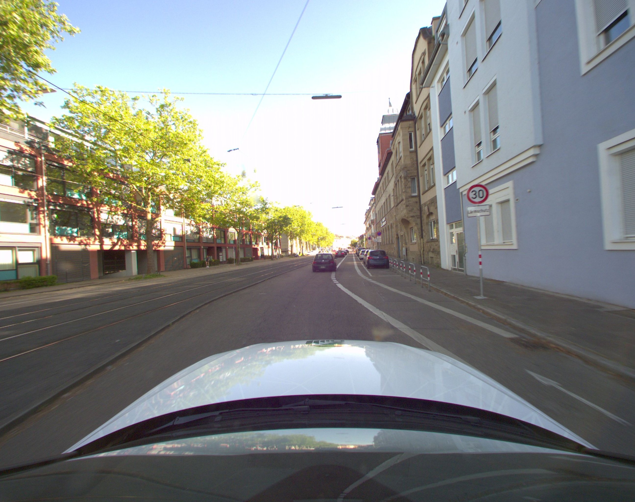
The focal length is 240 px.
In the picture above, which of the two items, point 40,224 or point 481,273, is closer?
point 481,273

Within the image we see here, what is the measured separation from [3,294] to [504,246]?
2592cm

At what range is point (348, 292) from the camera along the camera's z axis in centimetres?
844

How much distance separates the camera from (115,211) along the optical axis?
1930cm

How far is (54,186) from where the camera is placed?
70.2ft

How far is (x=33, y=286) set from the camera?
52.3 ft

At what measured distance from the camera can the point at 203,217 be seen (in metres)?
26.2

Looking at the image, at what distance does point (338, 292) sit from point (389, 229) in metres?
30.1

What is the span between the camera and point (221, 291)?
900 centimetres

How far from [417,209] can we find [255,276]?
43.7 ft

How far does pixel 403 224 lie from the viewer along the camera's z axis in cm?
2243

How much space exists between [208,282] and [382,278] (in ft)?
29.2

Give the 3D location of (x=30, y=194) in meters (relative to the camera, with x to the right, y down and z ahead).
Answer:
(-21.27, -3.99, 17.32)

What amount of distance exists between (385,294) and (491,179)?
19.7 feet

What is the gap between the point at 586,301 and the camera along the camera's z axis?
17.5 feet

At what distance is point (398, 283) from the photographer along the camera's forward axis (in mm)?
10327

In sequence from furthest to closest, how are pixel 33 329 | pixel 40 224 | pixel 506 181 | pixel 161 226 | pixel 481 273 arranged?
pixel 161 226, pixel 40 224, pixel 481 273, pixel 506 181, pixel 33 329

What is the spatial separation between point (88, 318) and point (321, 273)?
11344 millimetres

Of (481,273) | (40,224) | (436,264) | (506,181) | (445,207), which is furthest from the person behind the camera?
(40,224)

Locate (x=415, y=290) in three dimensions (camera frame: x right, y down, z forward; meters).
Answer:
(3.35, 1.45, 8.54)

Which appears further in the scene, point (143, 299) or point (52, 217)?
point (52, 217)

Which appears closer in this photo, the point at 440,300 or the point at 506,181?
the point at 440,300

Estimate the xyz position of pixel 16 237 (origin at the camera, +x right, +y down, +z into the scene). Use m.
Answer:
(-21.16, -0.84, 16.47)
